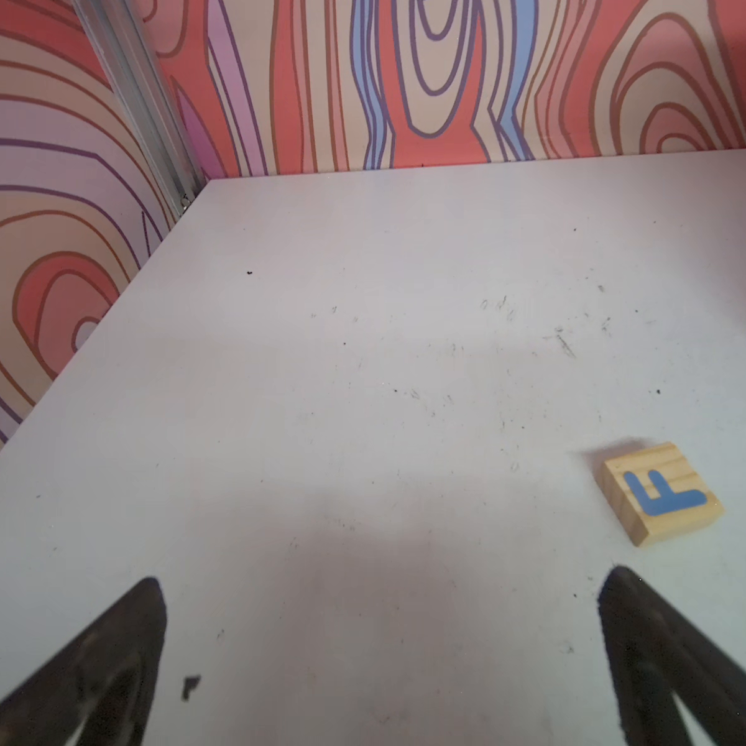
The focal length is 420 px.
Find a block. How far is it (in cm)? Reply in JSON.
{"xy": [664, 503], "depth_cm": 15.3}
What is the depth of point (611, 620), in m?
0.087
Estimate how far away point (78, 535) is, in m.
0.192
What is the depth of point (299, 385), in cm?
23.3
